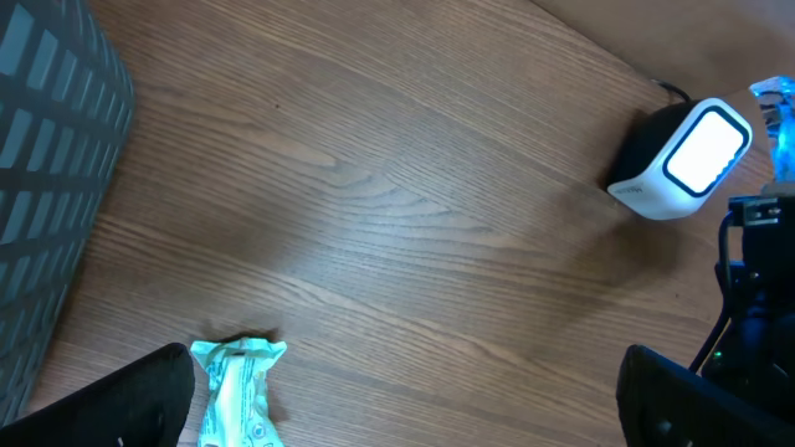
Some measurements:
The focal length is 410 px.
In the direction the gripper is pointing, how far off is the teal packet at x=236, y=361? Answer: 182 mm along the approach axis.
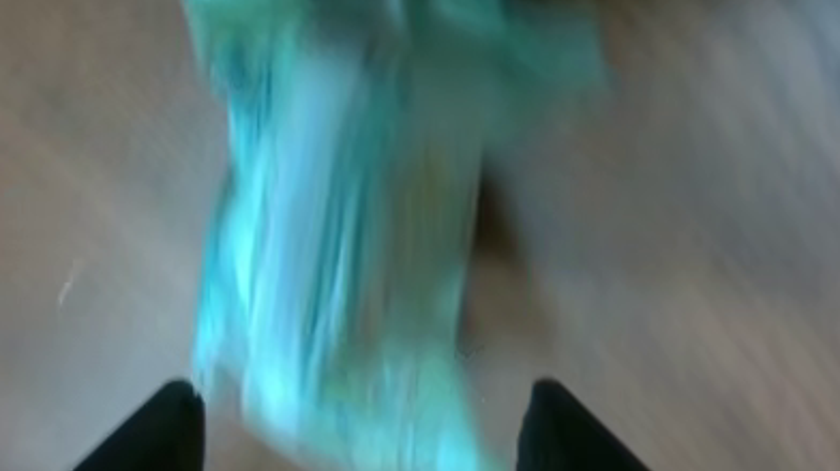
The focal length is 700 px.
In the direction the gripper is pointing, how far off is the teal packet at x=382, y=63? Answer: 50 mm along the approach axis.
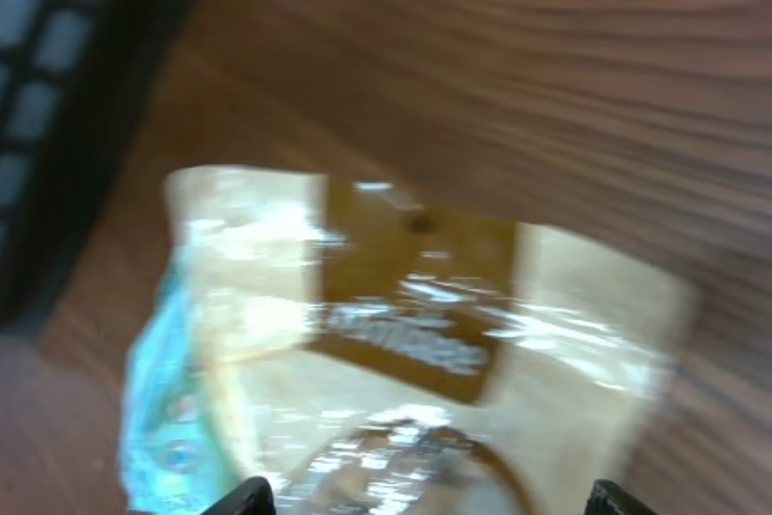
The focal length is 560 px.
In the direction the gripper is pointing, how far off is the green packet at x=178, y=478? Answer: 81 mm along the approach axis.
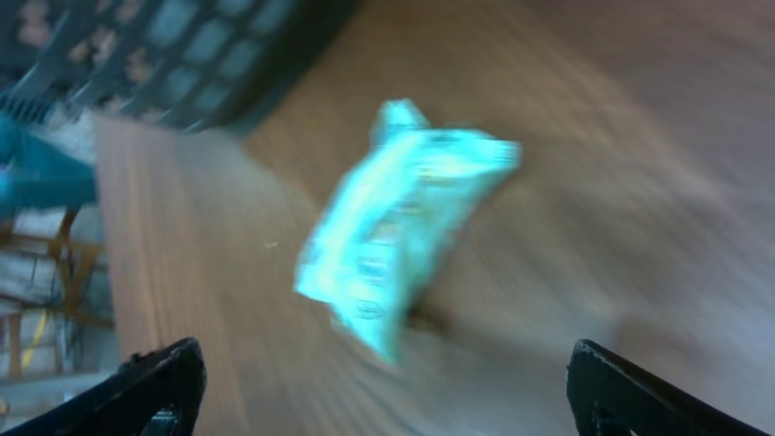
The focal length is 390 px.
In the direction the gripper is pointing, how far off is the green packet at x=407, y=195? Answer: 85 mm along the approach axis.
